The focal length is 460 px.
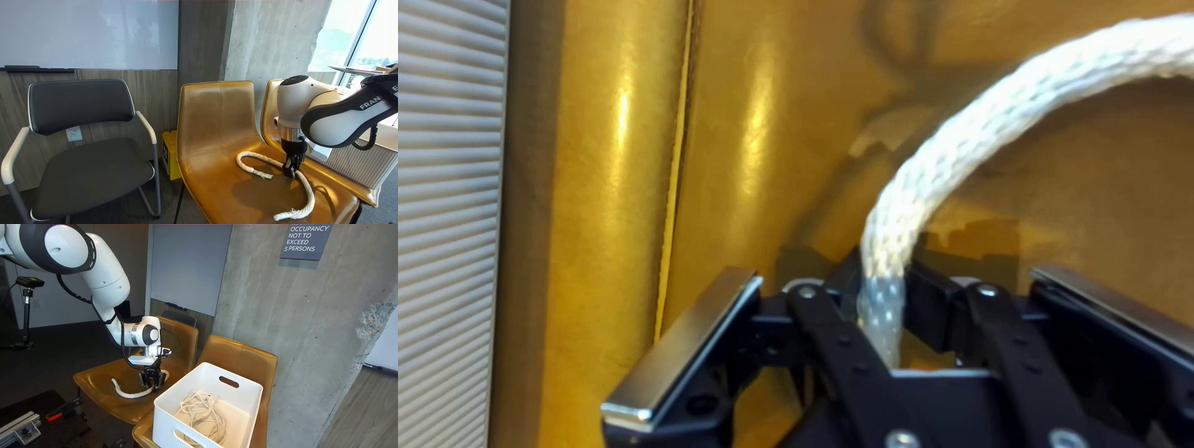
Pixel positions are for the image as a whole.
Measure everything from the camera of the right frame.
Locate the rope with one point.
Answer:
(946, 162)

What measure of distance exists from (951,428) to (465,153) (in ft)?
0.67

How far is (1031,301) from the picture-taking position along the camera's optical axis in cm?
12.1

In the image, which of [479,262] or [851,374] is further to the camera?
[479,262]

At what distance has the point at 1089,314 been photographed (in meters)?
0.11

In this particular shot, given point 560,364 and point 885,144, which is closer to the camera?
point 885,144

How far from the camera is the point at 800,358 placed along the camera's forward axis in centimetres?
12.0

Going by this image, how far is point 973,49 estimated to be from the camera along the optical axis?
0.507 ft

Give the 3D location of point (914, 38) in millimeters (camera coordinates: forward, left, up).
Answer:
(157, -41, 64)

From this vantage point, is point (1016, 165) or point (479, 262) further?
point (479, 262)

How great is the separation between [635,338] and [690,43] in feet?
0.40

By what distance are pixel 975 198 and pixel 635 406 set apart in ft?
0.42

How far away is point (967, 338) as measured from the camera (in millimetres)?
98

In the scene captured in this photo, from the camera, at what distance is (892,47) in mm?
159

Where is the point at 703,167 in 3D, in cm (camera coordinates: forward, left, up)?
(17.8, 3.6, 2.2)

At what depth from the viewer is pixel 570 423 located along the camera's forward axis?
0.669ft

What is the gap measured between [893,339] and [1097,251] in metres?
0.10

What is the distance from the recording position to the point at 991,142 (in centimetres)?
13.9
